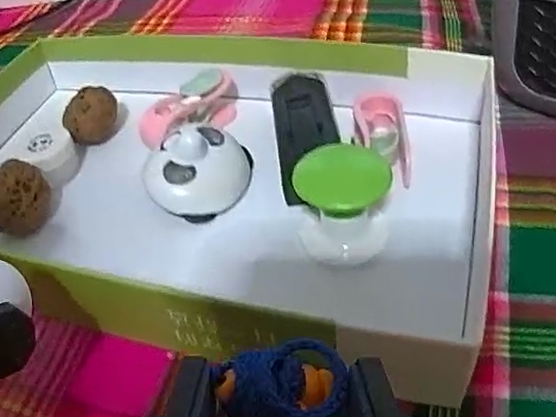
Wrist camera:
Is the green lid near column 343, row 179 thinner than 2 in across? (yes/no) yes
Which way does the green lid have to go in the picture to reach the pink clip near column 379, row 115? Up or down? up
